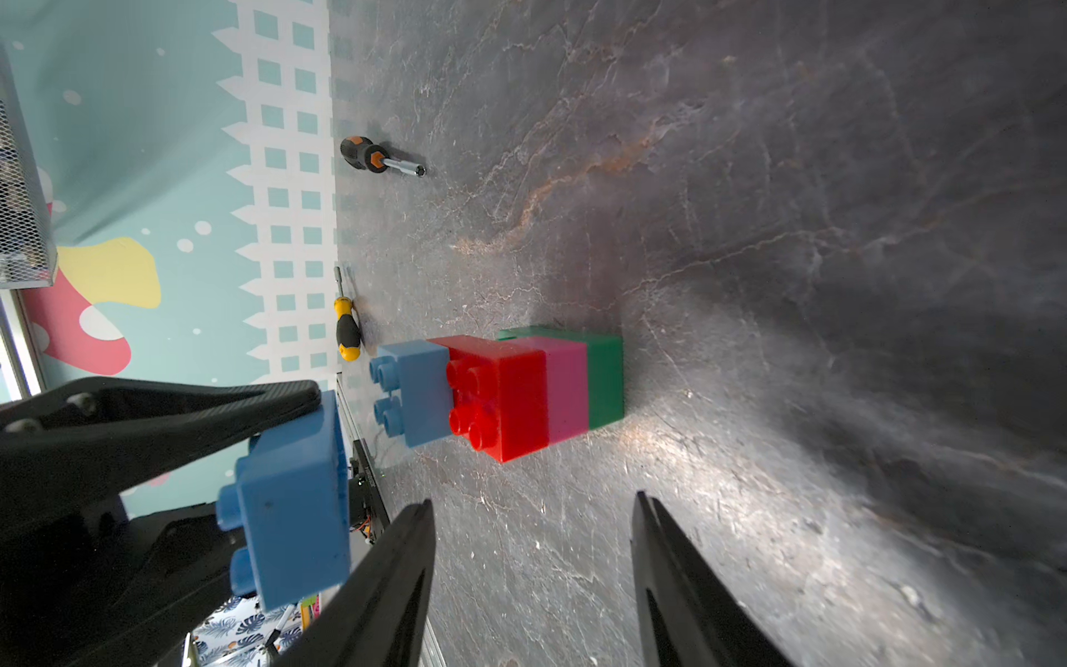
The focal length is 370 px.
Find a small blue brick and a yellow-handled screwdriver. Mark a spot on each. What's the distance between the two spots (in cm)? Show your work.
Small blue brick: pixel (409, 367), depth ≈ 13.3 cm
Yellow-handled screwdriver: pixel (350, 337), depth ≈ 55.5 cm
Gap in the image plane ≈ 22.0 cm
Depth gap = 55.5 − 13.3 = 42.2 cm
Distance = √(gap in the image plane² + depth gap²) = √(22.0² + 42.2²) = 47.6 cm
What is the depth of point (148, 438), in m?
0.105
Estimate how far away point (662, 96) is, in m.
0.127
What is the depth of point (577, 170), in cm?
16.3
